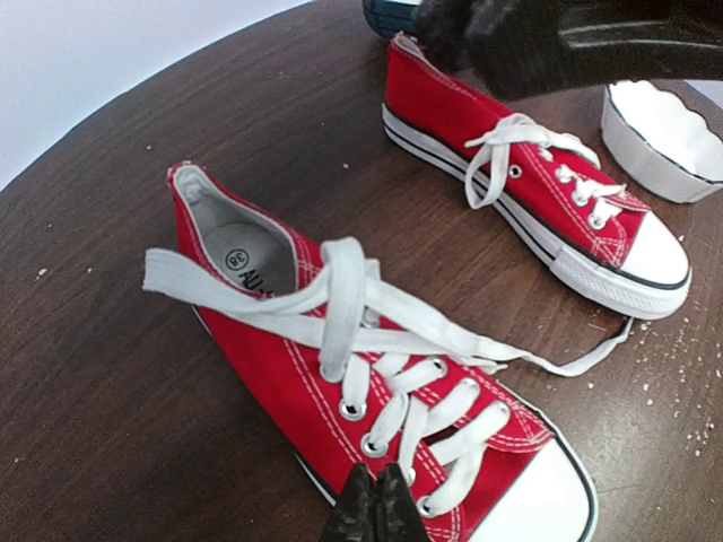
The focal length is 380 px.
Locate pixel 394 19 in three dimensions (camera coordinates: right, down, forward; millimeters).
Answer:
(22, -246, 299)

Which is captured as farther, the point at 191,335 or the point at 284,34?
the point at 284,34

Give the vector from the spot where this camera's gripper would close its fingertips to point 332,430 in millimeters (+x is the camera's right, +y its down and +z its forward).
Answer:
(-15, 2, 40)

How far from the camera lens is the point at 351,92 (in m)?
0.307

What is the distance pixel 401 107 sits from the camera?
0.787 ft

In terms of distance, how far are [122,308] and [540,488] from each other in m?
0.247

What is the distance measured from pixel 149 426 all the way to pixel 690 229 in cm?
41.5

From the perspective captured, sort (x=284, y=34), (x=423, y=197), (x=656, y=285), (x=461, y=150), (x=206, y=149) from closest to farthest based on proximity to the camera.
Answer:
(x=656, y=285), (x=461, y=150), (x=423, y=197), (x=206, y=149), (x=284, y=34)

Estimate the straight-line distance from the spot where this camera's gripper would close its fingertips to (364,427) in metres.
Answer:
0.039

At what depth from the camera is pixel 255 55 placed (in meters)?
0.347

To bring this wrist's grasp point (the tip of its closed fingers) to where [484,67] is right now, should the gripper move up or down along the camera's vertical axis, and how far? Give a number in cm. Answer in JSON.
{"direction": "up", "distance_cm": 8.7}

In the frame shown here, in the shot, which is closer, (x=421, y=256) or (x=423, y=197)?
(x=421, y=256)

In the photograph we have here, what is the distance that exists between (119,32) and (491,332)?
1.548 feet

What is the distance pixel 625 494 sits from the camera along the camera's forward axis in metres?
0.154

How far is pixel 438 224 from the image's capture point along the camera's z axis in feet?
0.776

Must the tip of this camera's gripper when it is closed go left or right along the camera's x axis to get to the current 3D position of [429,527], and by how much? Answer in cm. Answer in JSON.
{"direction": "right", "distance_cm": 2.1}

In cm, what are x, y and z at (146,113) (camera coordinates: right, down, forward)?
(-22.1, -16.6, 30.5)

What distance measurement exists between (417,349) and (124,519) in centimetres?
18.2

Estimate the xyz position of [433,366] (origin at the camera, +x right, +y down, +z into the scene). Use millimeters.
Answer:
(23, 31, 138)

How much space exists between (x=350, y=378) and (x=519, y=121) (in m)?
0.168

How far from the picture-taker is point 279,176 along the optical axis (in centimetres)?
25.7

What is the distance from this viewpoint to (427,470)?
127mm

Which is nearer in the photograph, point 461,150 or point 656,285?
point 656,285

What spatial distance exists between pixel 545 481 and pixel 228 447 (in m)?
0.148

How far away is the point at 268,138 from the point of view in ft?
0.908

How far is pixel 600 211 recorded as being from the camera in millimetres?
182

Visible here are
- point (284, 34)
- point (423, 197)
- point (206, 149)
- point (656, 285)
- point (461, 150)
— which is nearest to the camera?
point (656, 285)
